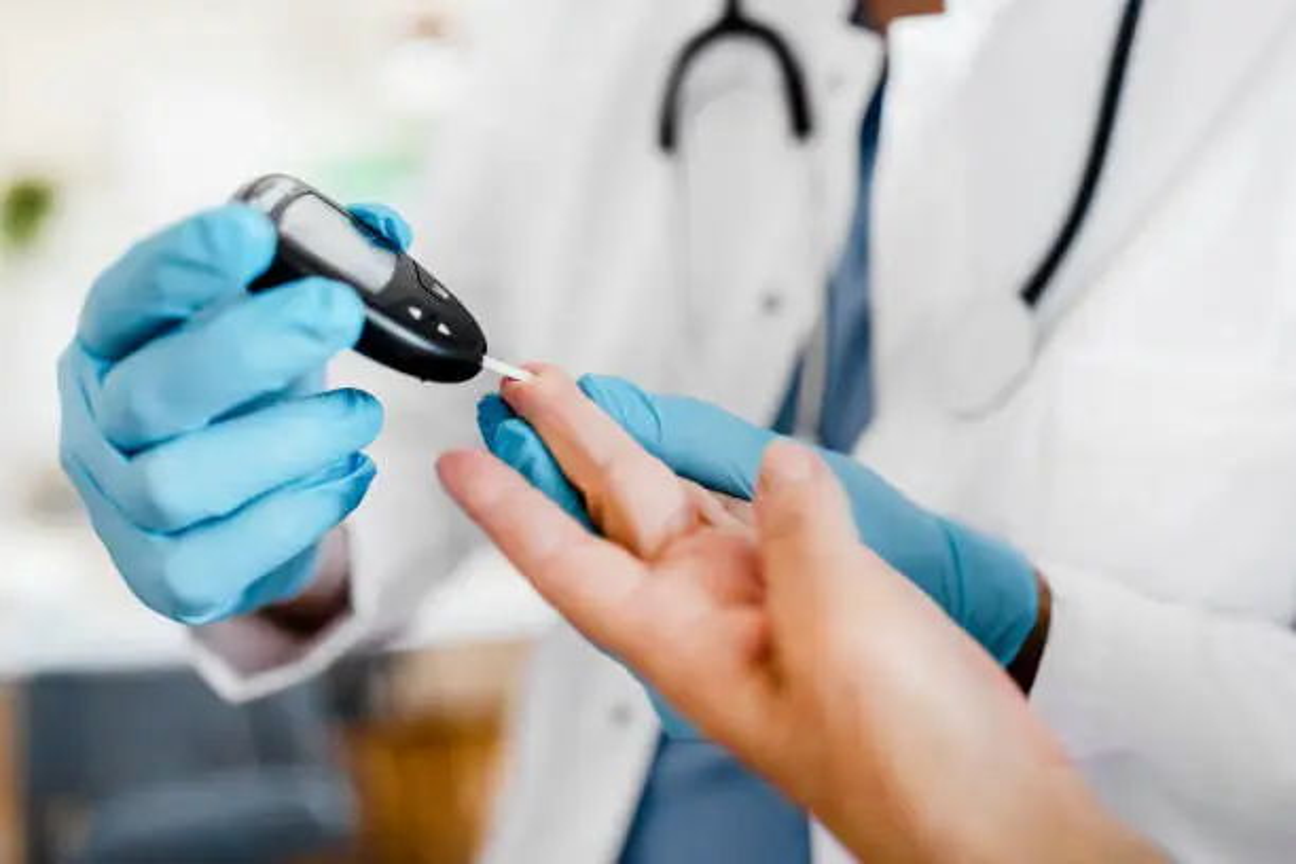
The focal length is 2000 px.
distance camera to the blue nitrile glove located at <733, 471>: 614 mm
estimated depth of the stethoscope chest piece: 714 mm
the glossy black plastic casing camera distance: 577 mm
